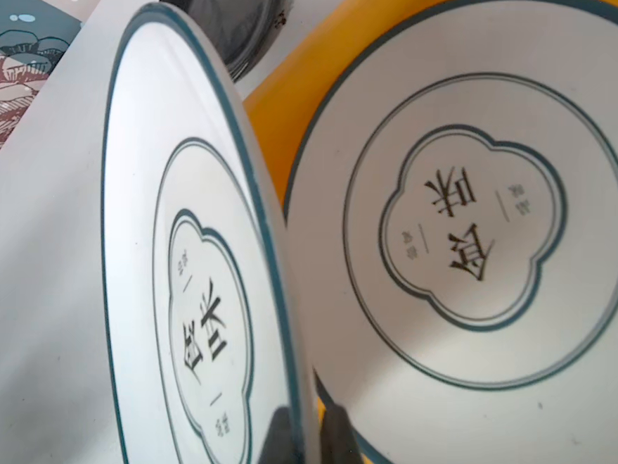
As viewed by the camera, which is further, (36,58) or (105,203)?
(36,58)

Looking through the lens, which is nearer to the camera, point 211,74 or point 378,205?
point 211,74

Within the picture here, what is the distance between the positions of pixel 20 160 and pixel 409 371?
57.1 centimetres

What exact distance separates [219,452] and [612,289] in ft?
0.438

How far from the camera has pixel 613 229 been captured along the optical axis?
0.512 ft

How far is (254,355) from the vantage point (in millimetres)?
134

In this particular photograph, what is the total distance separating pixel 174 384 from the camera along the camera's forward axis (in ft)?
0.605

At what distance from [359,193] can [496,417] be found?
0.321 ft

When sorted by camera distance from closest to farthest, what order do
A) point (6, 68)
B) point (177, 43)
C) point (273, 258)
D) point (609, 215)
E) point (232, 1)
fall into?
1. point (273, 258)
2. point (177, 43)
3. point (609, 215)
4. point (232, 1)
5. point (6, 68)

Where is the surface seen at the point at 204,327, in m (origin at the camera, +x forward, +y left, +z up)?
(0.160, 0.034, -0.028)

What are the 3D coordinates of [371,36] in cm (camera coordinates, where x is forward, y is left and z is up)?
(20.9, -2.9, 8.5)

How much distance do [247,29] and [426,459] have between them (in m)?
0.279

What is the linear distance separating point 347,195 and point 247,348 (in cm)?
10.4

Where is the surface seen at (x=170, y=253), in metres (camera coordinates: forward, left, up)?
(0.177, 0.051, -0.006)

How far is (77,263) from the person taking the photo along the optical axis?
0.460 metres

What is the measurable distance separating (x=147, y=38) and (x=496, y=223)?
0.139m

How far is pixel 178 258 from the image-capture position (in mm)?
172

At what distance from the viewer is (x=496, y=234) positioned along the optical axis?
18.2cm

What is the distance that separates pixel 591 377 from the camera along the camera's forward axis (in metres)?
0.160

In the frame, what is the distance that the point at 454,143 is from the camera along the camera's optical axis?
7.63 inches

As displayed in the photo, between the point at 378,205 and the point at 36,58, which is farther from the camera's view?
the point at 36,58

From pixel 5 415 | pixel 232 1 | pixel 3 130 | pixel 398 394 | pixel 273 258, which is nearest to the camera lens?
pixel 273 258

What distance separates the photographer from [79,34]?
1.730ft
